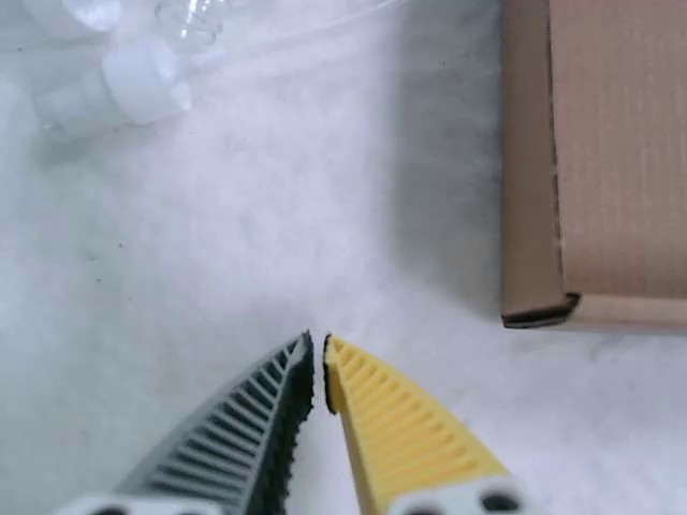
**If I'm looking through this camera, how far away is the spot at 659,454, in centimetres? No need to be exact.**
14 cm.

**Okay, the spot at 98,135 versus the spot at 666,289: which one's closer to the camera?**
The spot at 666,289.

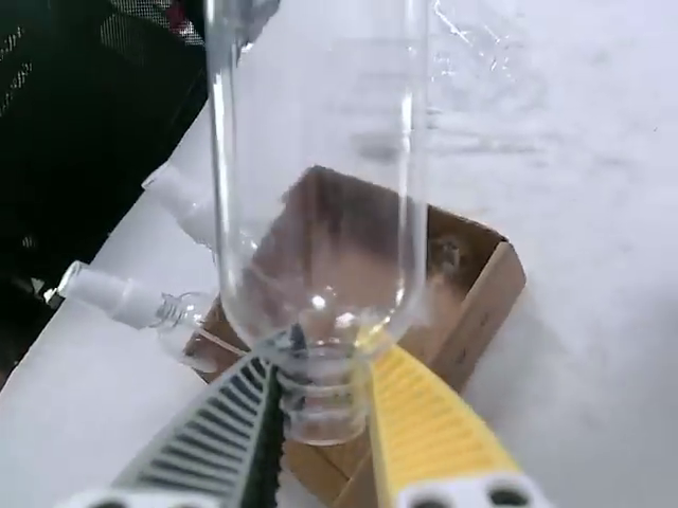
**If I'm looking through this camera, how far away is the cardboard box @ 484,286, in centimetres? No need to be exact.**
22 cm.

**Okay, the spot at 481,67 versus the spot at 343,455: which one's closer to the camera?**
The spot at 343,455.

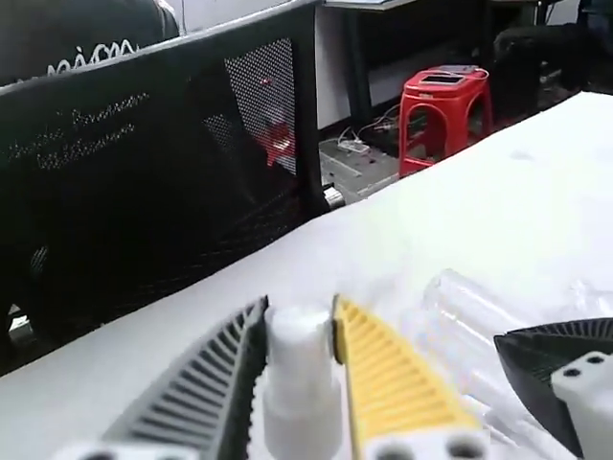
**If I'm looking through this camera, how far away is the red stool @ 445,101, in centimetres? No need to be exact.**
133 cm.

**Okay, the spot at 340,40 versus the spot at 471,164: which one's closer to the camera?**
The spot at 471,164.

